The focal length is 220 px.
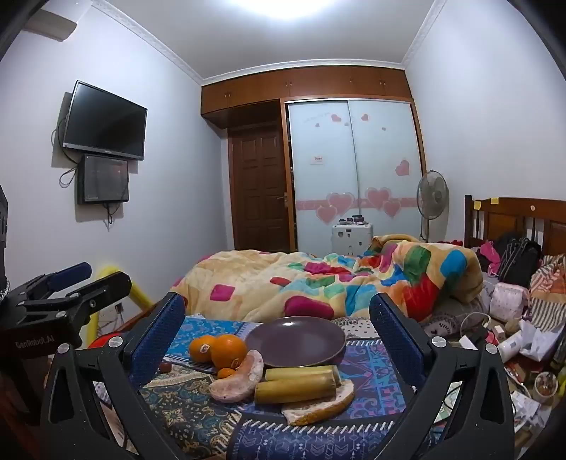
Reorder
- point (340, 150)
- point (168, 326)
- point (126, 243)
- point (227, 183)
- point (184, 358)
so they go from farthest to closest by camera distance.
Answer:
point (227, 183) → point (340, 150) → point (126, 243) → point (184, 358) → point (168, 326)

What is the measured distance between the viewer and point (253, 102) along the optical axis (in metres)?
2.17

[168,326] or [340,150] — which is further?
[340,150]

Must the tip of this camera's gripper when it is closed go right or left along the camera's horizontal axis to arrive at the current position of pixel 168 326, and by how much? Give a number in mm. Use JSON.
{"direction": "left", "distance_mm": 54}

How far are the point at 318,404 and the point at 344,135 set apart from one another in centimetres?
234.3

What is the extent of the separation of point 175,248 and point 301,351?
1820 mm

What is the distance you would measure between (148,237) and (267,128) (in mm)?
2166

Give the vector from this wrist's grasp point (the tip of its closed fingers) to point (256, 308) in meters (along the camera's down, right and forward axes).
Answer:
(0.210, -0.067, 0.571)

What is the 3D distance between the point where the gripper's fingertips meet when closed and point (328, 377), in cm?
19.3

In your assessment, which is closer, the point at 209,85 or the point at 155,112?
the point at 155,112

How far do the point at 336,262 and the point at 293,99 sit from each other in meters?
1.88

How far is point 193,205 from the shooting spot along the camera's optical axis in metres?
2.24

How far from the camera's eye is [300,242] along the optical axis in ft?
7.62

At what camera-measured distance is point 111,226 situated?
1153mm

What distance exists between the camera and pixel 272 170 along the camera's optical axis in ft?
9.40

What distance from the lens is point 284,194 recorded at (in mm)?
2868

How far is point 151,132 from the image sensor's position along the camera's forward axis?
1.51 meters

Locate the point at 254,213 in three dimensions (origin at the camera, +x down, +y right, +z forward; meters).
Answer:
(-0.296, -0.299, 2.993)

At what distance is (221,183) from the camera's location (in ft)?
9.73

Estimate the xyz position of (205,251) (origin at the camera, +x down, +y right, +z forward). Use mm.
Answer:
(194, -832, 2463)

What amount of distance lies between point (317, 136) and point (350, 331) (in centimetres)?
215.0

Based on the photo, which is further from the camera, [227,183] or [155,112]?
[227,183]

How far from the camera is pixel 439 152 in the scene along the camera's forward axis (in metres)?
1.54

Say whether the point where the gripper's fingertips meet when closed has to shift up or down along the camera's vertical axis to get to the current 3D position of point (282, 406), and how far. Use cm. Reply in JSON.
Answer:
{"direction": "down", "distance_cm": 19.6}

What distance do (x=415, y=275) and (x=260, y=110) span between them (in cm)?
248.0

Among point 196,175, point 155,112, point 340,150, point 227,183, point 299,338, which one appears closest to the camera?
point 299,338

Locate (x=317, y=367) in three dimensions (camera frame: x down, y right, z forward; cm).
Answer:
(19.7, 6.1, 28.0)
